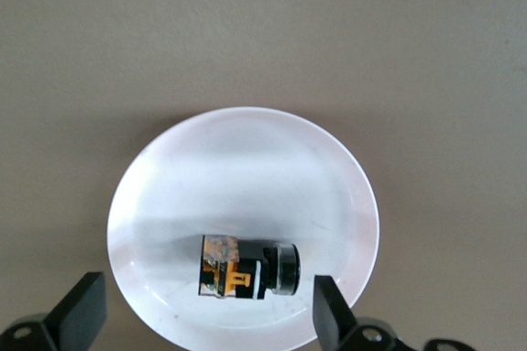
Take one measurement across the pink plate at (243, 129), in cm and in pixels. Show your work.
Physical size ≈ 18.4 cm
Opposite edges: (143, 320), (342, 144)
Apparent size = √((342 − 143)² + (320 − 144)²) = 266 px
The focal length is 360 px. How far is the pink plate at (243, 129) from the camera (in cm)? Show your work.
Depth = focal length × physical size ÷ apparent size = 360 × 18.4 ÷ 266 = 24.9 cm
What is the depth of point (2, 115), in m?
0.236
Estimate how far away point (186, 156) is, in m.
0.244
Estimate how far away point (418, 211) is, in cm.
26.3
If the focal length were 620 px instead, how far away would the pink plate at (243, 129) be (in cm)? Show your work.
Depth = focal length × physical size ÷ apparent size = 620 × 18.4 ÷ 266 = 42.9 cm
